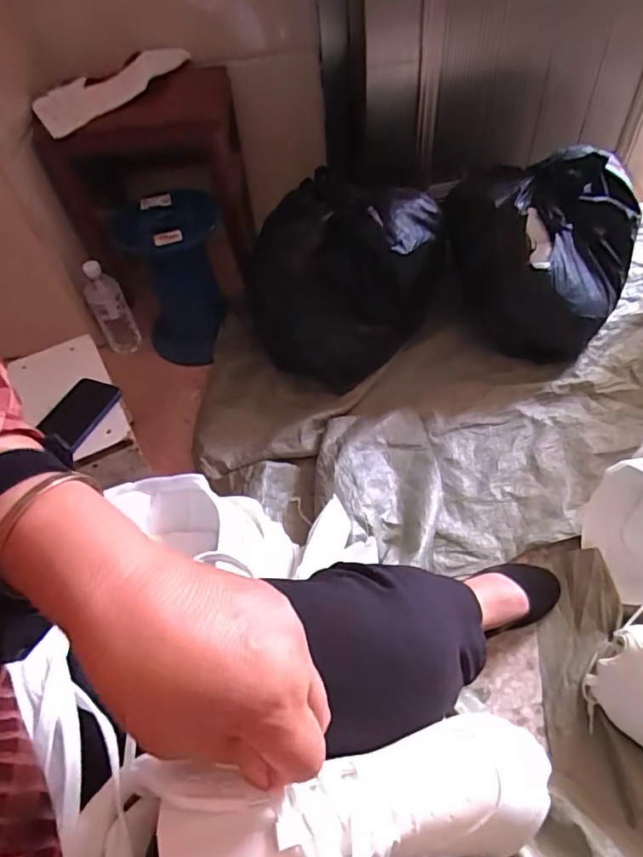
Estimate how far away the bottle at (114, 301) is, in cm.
105.9
